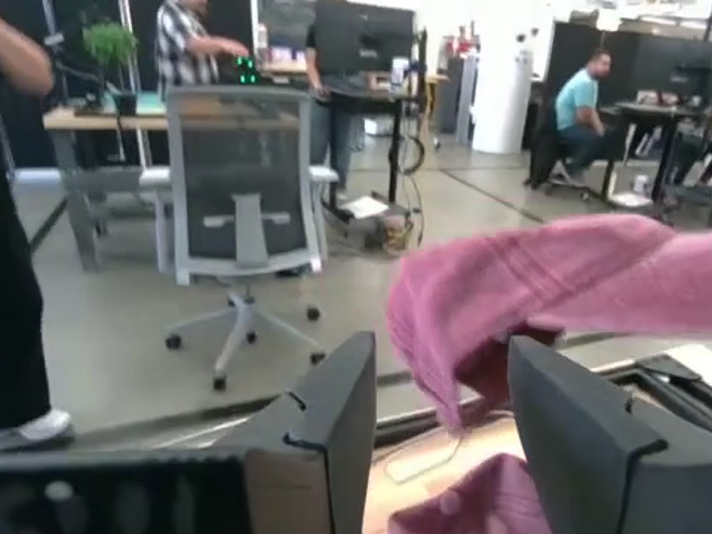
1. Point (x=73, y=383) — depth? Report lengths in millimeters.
1928 mm
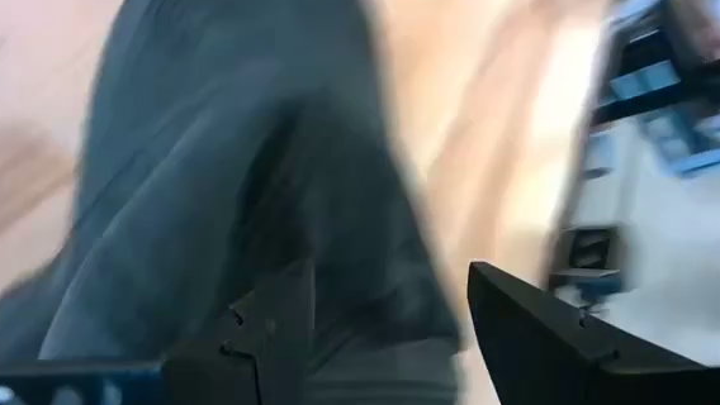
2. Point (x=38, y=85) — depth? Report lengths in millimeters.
155 mm
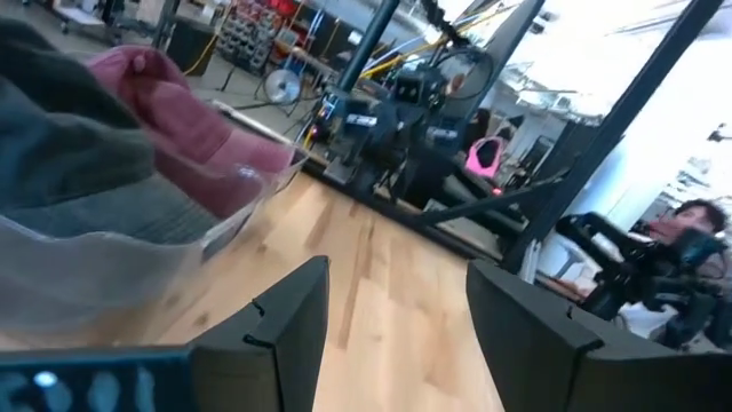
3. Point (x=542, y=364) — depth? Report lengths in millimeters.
70 mm
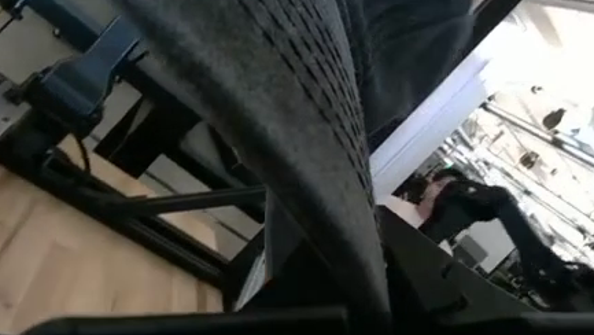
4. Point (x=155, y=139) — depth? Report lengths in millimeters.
932 mm
